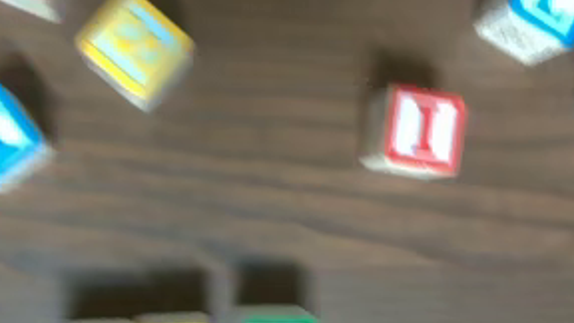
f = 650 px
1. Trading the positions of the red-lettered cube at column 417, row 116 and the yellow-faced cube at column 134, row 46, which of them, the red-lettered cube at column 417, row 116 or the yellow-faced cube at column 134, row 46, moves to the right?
The yellow-faced cube.
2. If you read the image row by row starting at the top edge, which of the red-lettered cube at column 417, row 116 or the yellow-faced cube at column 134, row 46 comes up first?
The yellow-faced cube.
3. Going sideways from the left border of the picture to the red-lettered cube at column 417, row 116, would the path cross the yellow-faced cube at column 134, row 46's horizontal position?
Yes.
